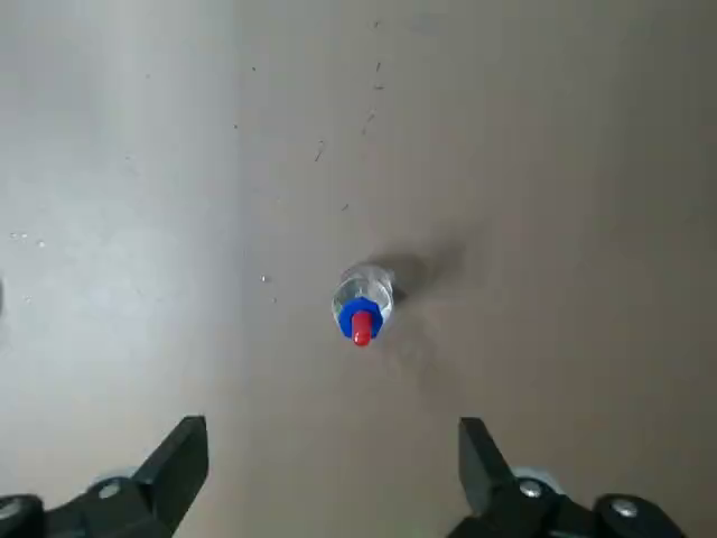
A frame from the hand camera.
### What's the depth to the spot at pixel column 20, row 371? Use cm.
Its depth is about 48.9 centimeters.

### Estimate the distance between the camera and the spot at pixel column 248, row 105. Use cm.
About 41.7 centimeters.

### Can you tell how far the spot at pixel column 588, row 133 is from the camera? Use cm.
About 41.3 centimeters.

